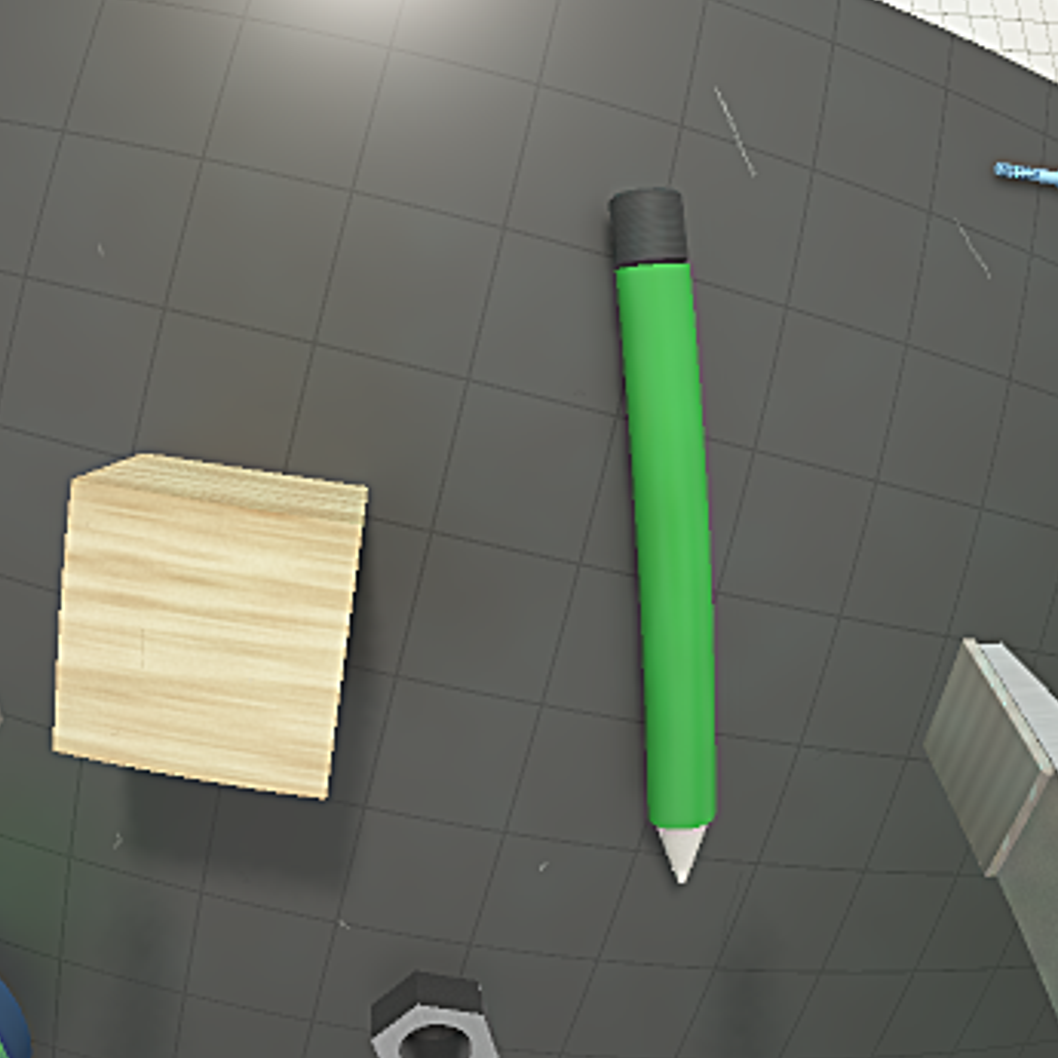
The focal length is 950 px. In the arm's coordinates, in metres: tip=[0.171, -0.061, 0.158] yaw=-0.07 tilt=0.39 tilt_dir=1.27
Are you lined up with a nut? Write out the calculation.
Nut: pixel (433, 1056)
Spot straight below the gripper: (425, 544)
Gap right in the image: about 0.004 m
Gap up in the image: about -0.124 m
Image right, in the arm's axes = (cos(yaw), sin(yaw)) = (cos(-0.07), sin(-0.07)) = (0.998, -0.070)
Image up, in the arm's axes = (-sin(yaw), cos(yaw)) = (0.070, 0.998)
Move = gap right * image right + gap up * image up = 0.004 * (0.998, -0.070) + (-0.124) * (0.070, 0.998) = (-0.005, -0.124) m
Target = tip + move = (0.171, -0.061) + (-0.005, -0.124) = (0.166, -0.185) m
Length of the move = sqrt((-0.005)^2 + (-0.124)^2) = 0.124 m
Lined up (within 0.02 m)? 0.124 >= 0.02, so no
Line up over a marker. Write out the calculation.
Marker: pixel (670, 513)
Spot straight below the gripper: (425, 544)
Gap right in the image: about 0.046 m
Gap up in the image: about 0.008 m
Image right, in the arm's axes = (cos(yaw), sin(yaw)) = (cos(-0.07), sin(-0.07)) = (0.998, -0.070)
Image up, in the arm's axes = (-sin(yaw), cos(yaw)) = (0.070, 0.998)
Move = gap right * image right + gap up * image up = 0.046 * (0.998, -0.070) + 0.008 * (0.070, 0.998) = (0.046, 0.005) m
Target = tip + move = (0.171, -0.061) + (0.046, 0.005) = (0.217, -0.056) m
Length of the move = sqrt(0.046^2 + 0.005^2) = 0.046 m
Lined up before moving (within 0.02 m)? 0.046 >= 0.02, so no
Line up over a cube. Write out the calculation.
Cube: pixel (207, 621)
Spot straight below the gripper: (425, 544)
Gap right in the image: about -0.036 m
Gap up in the image: about -0.005 m
Image right, in the arm's axes = (cos(yaw), sin(yaw)) = (cos(-0.07), sin(-0.07)) = (0.998, -0.070)
Image up, in the arm's axes = (-sin(yaw), cos(yaw)) = (0.070, 0.998)
Move = gap right * image right + gap up * image up = -0.036 * (0.998, -0.070) + (-0.005) * (0.070, 0.998) = (-0.036, -0.002) m
Target = tip + move = (0.171, -0.061) + (-0.036, -0.002) = (0.135, -0.063) m
Length of the move = sqrt((-0.036)^2 + (-0.002)^2) = 0.036 m
Lined up before moving (within 0.02 m)? 0.036 >= 0.02, so no
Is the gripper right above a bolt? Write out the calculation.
Bolt: pixel (1056, 179)
Spot straight below the gripper: (425, 544)
Gap right in the image: about 0.147 m
Gap up in the image: about 0.086 m
Image right, in the arm's axes = (cos(yaw), sin(yaw)) = (cos(-0.07), sin(-0.07)) = (0.998, -0.070)
Image up, in the arm's axes = (-sin(yaw), cos(yaw)) = (0.070, 0.998)
Move = gap right * image right + gap up * image up = 0.147 * (0.998, -0.070) + 0.086 * (0.070, 0.998) = (0.153, 0.076) m
Target = tip + move = (0.171, -0.061) + (0.153, 0.076) = (0.324, 0.015) m
Length of the move = sqrt(0.153^2 + 0.076^2) = 0.171 m
Lined up (within 0.02 m)? 0.171 >= 0.02, so no
